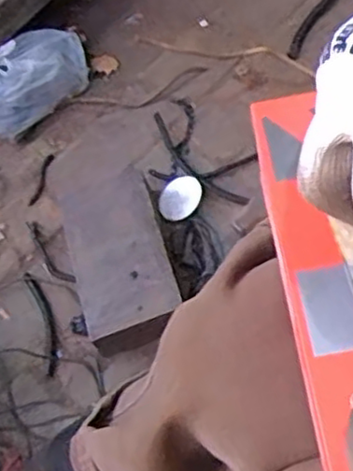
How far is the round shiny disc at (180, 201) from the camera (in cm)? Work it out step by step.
Opposite edges: (180, 176), (180, 221)
Physical size ≈ 6.0 cm
Size in pixels = 221 - 176 = 45 px
Focal length ≈ 680 px
Depth = focal length · physical size / size in pixels = 680 · 6.0 / 45 = 90.7 cm
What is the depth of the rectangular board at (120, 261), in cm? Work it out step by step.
Opposite edges: (97, 184), (143, 345)
Physical size ≈ 21.1 cm
Size in pixels = √((143 - 97)² + (345 - 184)²) = 167 px
Depth = focal length · physical size / size in pixels = 680 · 21.1 / 167 = 85.9 cm
